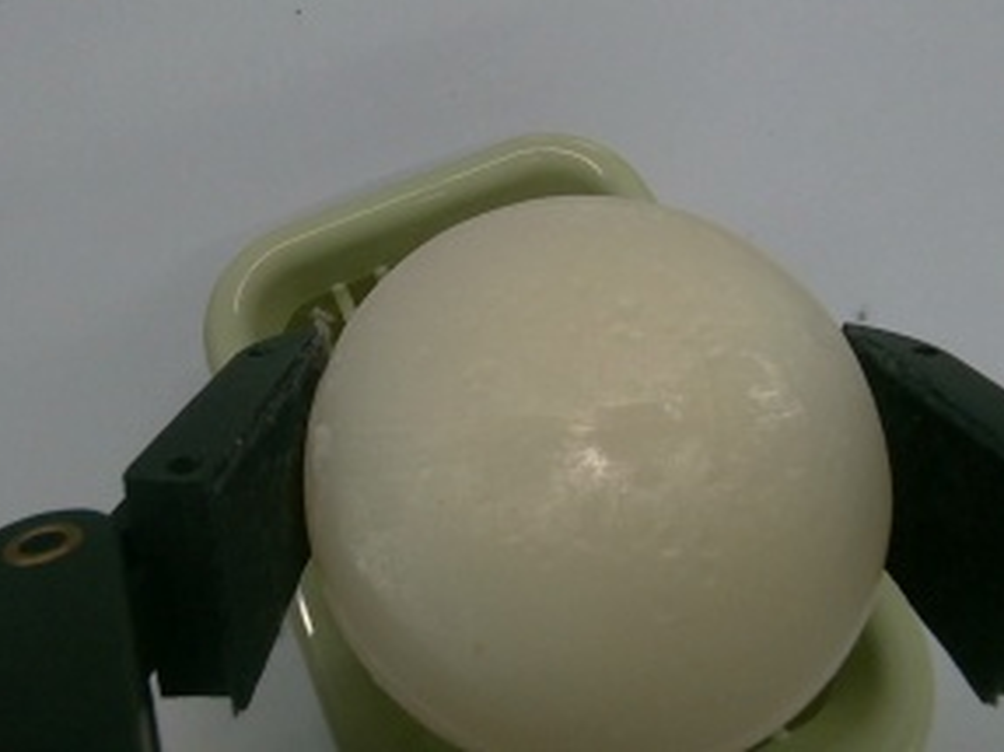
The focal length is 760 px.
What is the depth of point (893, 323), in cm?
16.5
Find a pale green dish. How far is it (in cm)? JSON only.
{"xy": [306, 271], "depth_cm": 14.0}
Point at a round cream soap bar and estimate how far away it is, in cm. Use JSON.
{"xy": [599, 473], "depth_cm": 7.2}
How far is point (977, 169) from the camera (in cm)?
18.1
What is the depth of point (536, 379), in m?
0.076
